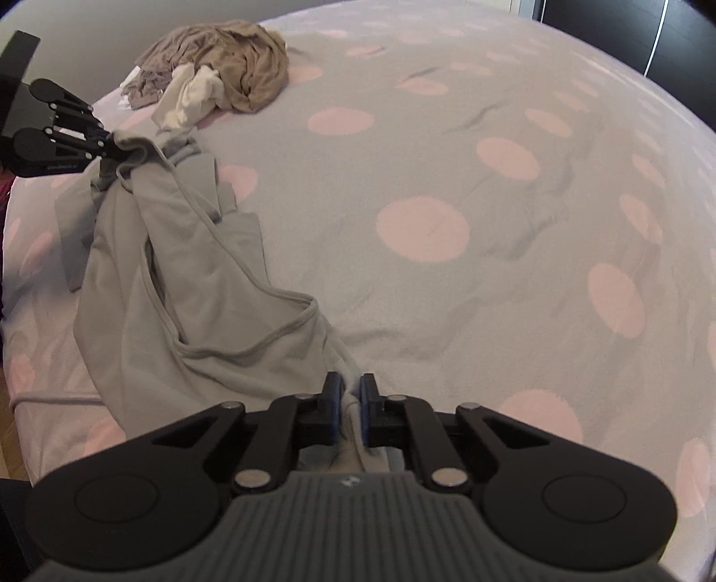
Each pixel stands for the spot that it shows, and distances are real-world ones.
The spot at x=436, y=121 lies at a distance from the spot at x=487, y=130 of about 61mm.
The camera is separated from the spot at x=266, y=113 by 359mm.
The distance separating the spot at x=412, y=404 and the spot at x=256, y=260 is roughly 179mm.
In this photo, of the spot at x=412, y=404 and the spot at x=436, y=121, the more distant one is the spot at x=436, y=121.
